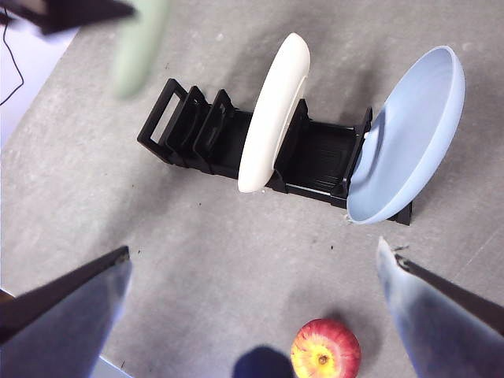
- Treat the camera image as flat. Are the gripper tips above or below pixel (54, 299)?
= above
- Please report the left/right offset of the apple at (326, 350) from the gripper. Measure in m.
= 0.012 right
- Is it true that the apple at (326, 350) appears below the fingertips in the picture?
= yes
